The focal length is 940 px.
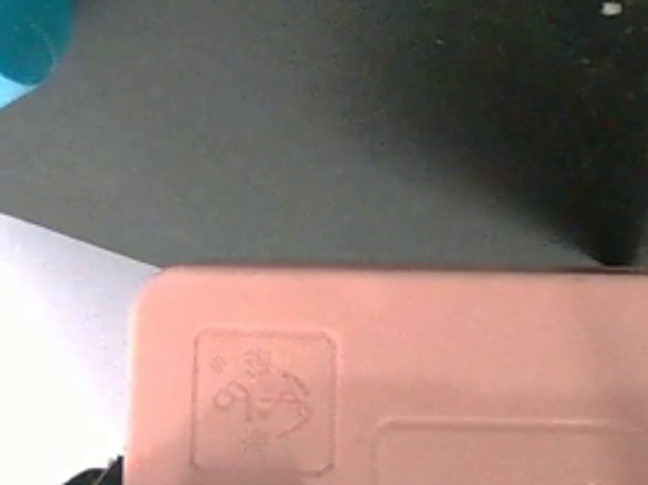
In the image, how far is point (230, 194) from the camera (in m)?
0.183

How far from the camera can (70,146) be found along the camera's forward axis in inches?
7.64

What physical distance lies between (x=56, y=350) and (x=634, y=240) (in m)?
0.210

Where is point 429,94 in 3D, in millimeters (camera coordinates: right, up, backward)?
(13, 19, -116)

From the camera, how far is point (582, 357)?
0.284 feet

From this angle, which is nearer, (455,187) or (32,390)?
(455,187)

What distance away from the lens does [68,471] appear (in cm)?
28.6

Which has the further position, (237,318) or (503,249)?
(503,249)

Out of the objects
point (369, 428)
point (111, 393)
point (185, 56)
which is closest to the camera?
point (369, 428)

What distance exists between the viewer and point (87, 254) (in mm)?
305

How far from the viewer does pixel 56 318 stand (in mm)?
301

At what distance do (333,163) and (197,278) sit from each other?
6.0 centimetres

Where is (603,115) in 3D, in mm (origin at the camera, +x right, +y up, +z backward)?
(32, 15, -105)

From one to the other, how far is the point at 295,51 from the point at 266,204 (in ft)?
0.208

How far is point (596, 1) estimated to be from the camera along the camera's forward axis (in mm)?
87

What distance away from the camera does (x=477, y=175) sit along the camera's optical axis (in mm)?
132

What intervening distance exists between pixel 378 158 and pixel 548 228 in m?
0.028

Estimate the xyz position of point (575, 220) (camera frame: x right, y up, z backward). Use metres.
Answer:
(0.037, 0.003, -0.135)

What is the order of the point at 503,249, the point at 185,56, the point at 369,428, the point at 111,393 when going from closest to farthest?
the point at 369,428, the point at 185,56, the point at 503,249, the point at 111,393

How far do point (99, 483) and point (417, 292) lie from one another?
3.5 centimetres

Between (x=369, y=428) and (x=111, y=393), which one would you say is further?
(x=111, y=393)

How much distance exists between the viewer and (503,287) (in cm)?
8.8

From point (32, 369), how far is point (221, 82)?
7.32 inches
